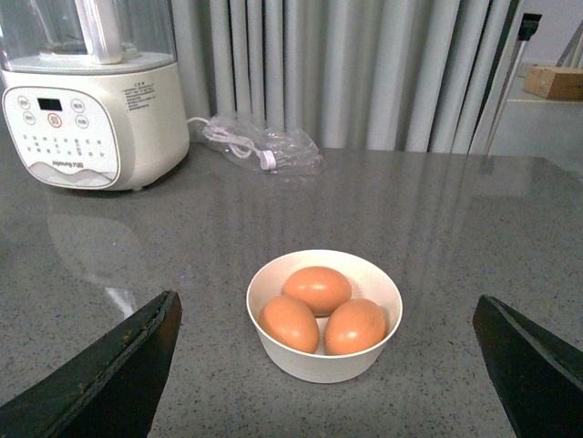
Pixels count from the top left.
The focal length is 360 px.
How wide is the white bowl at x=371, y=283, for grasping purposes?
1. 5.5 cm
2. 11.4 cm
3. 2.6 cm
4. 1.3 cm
2.
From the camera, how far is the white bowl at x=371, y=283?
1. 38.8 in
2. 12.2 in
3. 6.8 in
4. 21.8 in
2.
